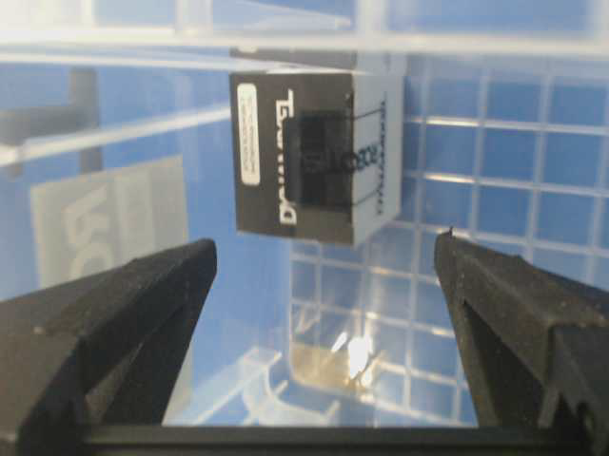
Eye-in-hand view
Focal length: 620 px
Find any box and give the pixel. <309, 157>
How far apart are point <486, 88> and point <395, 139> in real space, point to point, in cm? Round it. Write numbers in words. four centimetres
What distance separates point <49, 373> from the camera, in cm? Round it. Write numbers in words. seven centimetres
